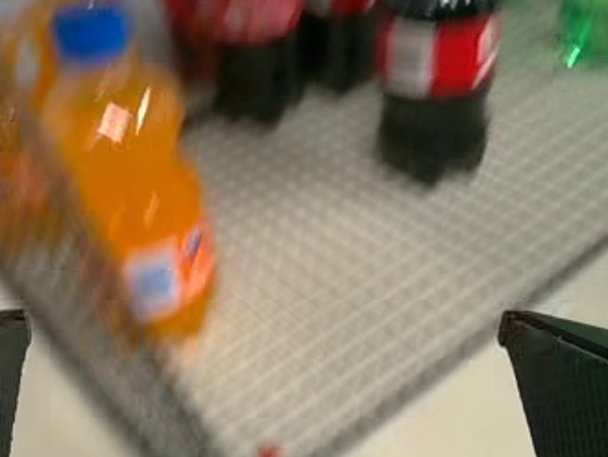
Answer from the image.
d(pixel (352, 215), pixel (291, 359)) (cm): 11.0
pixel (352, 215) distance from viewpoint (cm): 42.3
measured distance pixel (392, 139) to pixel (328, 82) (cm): 10.4
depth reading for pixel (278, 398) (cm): 32.7
